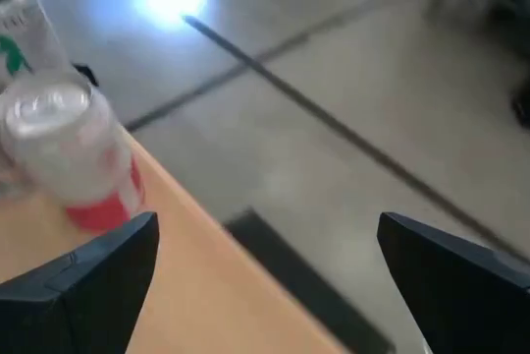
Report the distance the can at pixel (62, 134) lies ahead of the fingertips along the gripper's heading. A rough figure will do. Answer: 79mm
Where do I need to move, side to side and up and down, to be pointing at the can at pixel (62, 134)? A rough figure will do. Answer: 114mm left, then 15mm up
